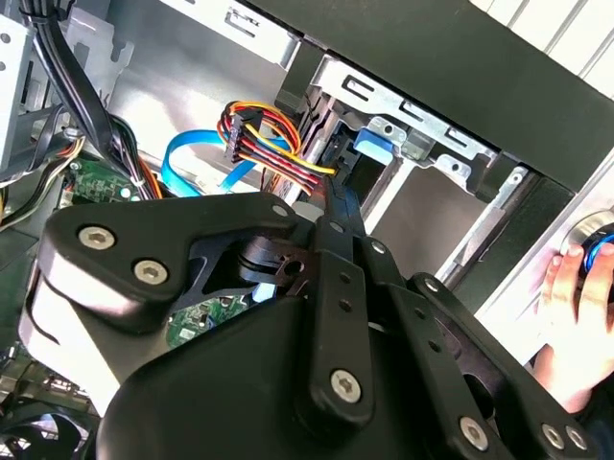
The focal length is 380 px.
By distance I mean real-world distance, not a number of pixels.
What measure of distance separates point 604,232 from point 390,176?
29.9 cm

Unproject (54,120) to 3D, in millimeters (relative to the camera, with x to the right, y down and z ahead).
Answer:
(-146, -62, 218)

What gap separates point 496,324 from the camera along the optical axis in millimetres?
417

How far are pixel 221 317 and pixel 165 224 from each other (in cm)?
29.8

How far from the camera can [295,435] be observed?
0.202 feet

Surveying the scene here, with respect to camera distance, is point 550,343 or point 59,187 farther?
point 550,343

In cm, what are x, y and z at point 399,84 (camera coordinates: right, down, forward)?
(3.4, -5.2, 13.7)

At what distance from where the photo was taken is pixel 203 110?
0.305m

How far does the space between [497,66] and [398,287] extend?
90 millimetres

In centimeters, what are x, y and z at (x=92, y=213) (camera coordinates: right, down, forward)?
(-4.4, -0.3, 7.9)

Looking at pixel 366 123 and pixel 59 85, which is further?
pixel 59 85

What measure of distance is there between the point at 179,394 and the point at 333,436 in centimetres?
2.6

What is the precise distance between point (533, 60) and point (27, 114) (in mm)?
260

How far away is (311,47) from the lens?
134mm

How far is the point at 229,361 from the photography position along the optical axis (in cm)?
6.8

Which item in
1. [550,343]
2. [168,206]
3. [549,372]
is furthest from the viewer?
[549,372]

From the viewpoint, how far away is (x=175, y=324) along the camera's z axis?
14.60 inches

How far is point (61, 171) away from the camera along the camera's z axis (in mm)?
299

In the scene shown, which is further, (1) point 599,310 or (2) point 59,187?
(1) point 599,310

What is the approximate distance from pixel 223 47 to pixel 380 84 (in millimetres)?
190

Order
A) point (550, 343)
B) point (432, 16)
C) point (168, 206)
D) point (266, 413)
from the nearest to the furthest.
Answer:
1. point (266, 413)
2. point (168, 206)
3. point (432, 16)
4. point (550, 343)

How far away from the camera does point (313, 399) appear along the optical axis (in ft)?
0.202

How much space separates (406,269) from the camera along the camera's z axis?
0.830ft
